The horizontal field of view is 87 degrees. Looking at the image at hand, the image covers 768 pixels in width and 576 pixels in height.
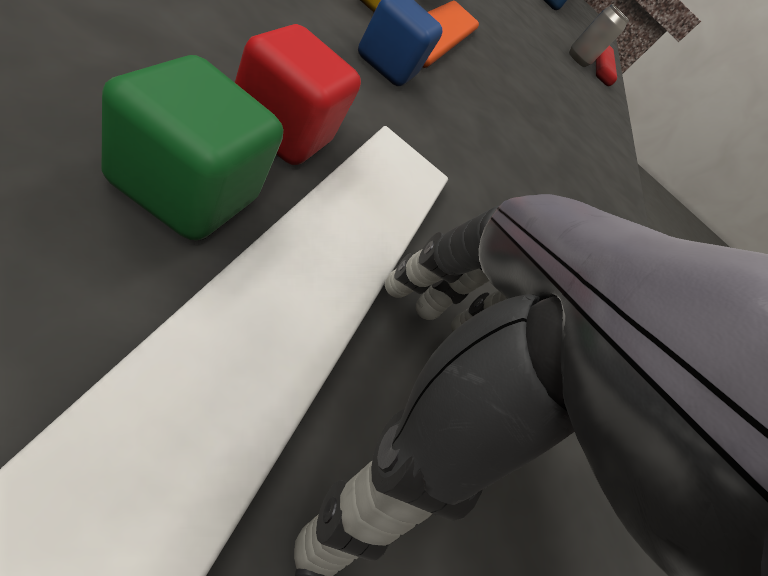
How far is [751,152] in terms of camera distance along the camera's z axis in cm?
381.2

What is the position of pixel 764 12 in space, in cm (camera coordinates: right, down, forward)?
(303.0, -219.4, 323.2)

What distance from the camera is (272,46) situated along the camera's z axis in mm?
193

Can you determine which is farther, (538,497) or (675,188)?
(675,188)

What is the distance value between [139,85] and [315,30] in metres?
0.239

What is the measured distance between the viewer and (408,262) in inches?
7.17

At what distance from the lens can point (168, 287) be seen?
15.9 cm

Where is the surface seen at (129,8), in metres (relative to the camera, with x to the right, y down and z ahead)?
(-0.145, -0.159, 0.230)

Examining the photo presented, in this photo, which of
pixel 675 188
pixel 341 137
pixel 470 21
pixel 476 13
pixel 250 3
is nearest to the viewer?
pixel 341 137

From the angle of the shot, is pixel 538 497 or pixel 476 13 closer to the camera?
pixel 538 497

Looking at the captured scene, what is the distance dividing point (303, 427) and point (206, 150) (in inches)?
4.21

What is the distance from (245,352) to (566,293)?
0.384 ft

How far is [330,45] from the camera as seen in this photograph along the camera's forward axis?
329mm

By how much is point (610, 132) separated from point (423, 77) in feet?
1.414

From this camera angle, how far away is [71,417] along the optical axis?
0.115m

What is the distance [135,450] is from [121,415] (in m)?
0.011

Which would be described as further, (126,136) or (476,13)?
(476,13)

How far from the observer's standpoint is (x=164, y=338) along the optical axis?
0.139 meters

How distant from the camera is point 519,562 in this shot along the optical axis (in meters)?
0.174

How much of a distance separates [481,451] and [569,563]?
0.158m

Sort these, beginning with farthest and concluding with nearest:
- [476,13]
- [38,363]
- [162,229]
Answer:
[476,13], [162,229], [38,363]

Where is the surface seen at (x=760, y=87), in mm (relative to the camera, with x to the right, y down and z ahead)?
(3258, -1735, 3512)

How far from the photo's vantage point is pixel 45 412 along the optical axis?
0.121m
